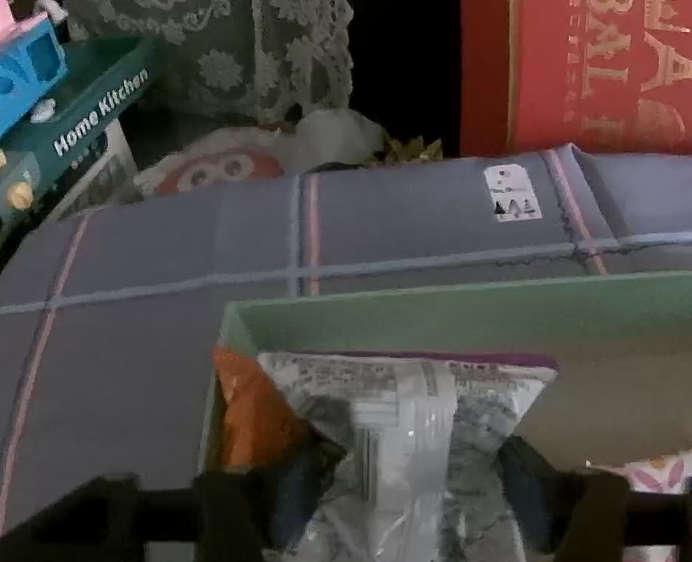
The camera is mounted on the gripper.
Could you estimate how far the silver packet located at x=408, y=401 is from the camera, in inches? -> 4.9 in
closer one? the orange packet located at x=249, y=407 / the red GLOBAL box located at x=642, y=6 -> The orange packet
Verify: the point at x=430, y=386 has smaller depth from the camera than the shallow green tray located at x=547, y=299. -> Yes
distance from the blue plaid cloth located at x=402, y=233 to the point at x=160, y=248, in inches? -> 5.8 in
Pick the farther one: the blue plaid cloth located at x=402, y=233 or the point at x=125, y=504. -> The blue plaid cloth located at x=402, y=233
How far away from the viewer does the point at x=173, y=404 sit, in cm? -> 24.4 cm
